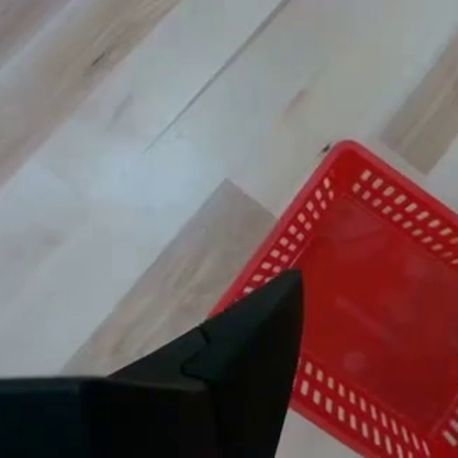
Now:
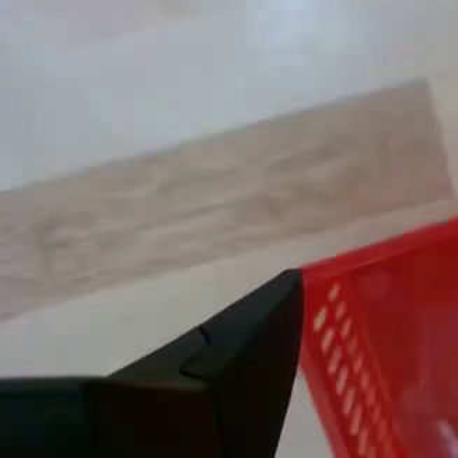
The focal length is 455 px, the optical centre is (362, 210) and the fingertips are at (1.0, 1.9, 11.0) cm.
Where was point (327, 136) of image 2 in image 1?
[192, 248]
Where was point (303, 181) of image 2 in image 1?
[197, 283]
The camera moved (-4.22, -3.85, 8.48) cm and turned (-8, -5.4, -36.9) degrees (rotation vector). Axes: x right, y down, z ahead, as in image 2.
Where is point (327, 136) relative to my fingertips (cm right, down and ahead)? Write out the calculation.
Match in image 1: (192, 248)
Lens distortion: small
Corrected for the turn = (192, 248) rotated by (8, 5.4, 36.9) degrees = (265, 94)
Parallax in x = 265 − 327 = -62 px
Pixels from centre = 265 − 362 = -97 px
Depth = (focal length × move right − pixels from centre × move ahead) ÷ parallax = (455 × (-4.22) − (-97) × 8.48) ÷ (-62) = (-1920.1 − (-822.56)) ÷ (-62) = -1097.54 ÷ (-62) = 17.7 cm
Right of the camera = (x − centre x) × depth ÷ focal length = (327 − 362) × 17.7 ÷ 455 = -1.4 cm
Down from the camera = (y − centre y) × depth ÷ focal length = (136 − 210) × 17.7 ÷ 455 = -2.9 cm
Offset = (right, down, depth) − fingertips = (-1.4, -2.9, 17.7) − (1.0, 1.9, 11.0) = (-2.4, -4.8, 6.7) cm
Between the fingers? no
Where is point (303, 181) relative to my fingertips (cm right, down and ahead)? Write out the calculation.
Match in image 1: (197, 283)
Lens distortion: small
Corrected for the turn = (197, 283) rotated by (8, 5.4, 36.9) degrees = (250, 125)
Parallax in y = 125 − 181 = -56 px
Pixels from centre = 125 − 210 = -85 px
Depth = (focal length × move down − pixels from centre × move ahead) ÷ parallax = (455 × (-3.85) − (-85) × 8.48) ÷ (-56) = (-1751.75 − (-720.8)) ÷ (-56) = -1030.95 ÷ (-56) = 18.4 cm
Right of the camera = (x − centre x) × depth ÷ focal length = (303 − 362) × 18.4 ÷ 455 = -2.4 cm
Down from the camera = (y − centre y) × depth ÷ focal length = (181 − 210) × 18.4 ÷ 455 = -1.2 cm
Offset = (right, down, depth) − fingertips = (-2.4, -1.2, 18.4) − (1.0, 1.9, 11.0) = (-3.4, -3.1, 7.4) cm
Between the fingers? no
